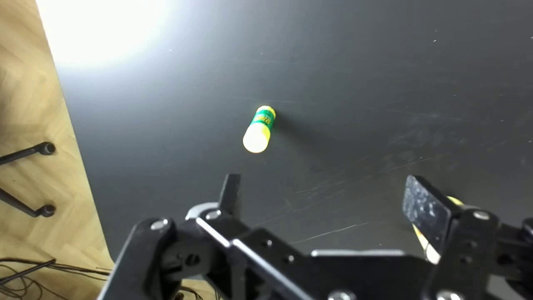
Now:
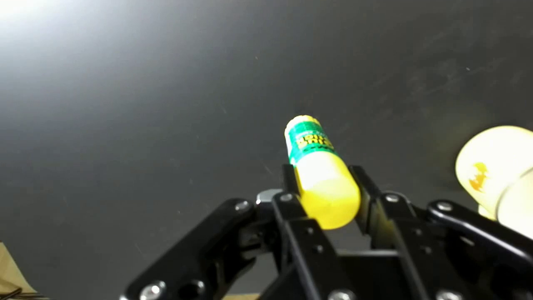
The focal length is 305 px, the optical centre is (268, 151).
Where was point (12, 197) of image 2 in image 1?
[114, 197]
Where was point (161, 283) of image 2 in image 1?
on the gripper
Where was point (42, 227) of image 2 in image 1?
[129, 219]
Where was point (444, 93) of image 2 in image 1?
[405, 170]
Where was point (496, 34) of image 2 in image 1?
[439, 140]
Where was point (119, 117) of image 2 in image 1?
[196, 157]
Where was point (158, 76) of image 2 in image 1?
[225, 136]
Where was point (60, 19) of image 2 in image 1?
[173, 99]
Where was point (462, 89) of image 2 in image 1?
[417, 169]
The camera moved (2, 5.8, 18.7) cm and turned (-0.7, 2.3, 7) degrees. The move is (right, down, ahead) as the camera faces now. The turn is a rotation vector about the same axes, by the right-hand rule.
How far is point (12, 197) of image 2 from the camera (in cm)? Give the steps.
Same point in image 1: (114, 197)
Lens distortion: small
Without the rotation = (114, 197) rotated by (0.7, -2.3, -7) degrees = (105, 214)
Disparity in x = 105 - 12 = 93 px
Pixels from centre = 105 - 268 = -163 px
Depth = (focal length × move right - pixels from centre × move ahead) / disparity = (305 × 2 - (-163) × 18.7) / 93 = (610 - (-3048.1)) / 93 = 3658.1 / 93 = 39.3 cm
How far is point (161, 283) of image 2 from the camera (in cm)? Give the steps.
Same point in image 1: it moves with the camera, so can't triangulate
Depth ≈ 8.2 cm
